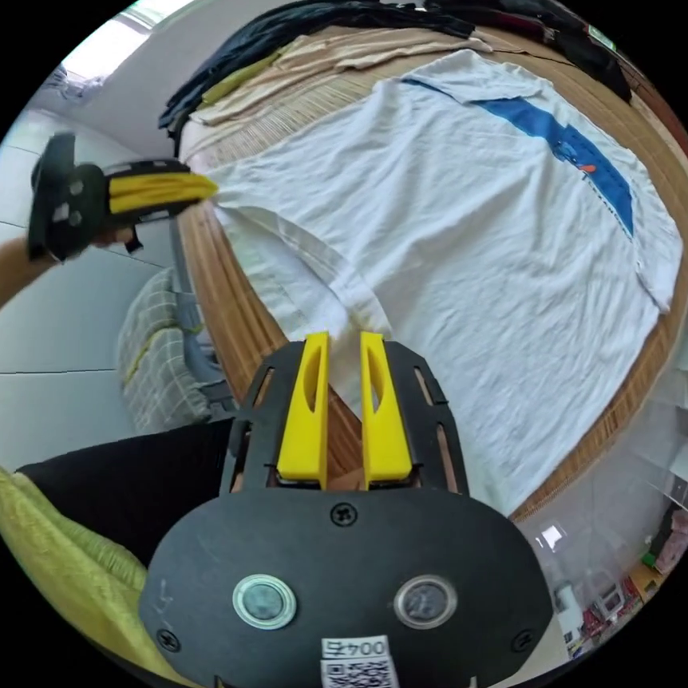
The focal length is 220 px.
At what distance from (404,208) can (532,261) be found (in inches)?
8.20

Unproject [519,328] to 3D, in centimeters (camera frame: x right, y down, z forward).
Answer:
(23.6, -2.2, 24.5)

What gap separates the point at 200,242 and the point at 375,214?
0.33 metres

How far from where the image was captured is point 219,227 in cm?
34.3

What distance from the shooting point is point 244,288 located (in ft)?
1.04

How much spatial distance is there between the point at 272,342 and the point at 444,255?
27.1cm

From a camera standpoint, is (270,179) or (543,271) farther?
(270,179)

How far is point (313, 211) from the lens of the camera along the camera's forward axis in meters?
0.33

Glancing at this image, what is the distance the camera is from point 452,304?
273mm

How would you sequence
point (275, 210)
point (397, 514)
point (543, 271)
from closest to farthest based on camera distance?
point (397, 514) < point (543, 271) < point (275, 210)

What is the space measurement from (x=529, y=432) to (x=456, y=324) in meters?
0.19

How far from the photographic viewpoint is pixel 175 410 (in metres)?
0.50

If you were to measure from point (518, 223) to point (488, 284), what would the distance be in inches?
4.68

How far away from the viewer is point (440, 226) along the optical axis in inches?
11.11

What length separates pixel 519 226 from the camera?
0.799 ft

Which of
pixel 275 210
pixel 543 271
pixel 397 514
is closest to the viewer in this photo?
pixel 397 514

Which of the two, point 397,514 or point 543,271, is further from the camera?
point 543,271

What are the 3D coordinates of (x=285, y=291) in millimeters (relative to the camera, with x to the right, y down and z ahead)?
(-83, -74, 303)

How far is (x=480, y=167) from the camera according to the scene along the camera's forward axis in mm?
262

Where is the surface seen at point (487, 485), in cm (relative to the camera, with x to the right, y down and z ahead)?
(20.3, 20.1, 23.8)

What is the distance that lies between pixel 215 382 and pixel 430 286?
59.2 centimetres

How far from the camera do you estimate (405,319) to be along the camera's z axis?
28.4 centimetres

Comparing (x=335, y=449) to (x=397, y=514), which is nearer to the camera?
(x=397, y=514)
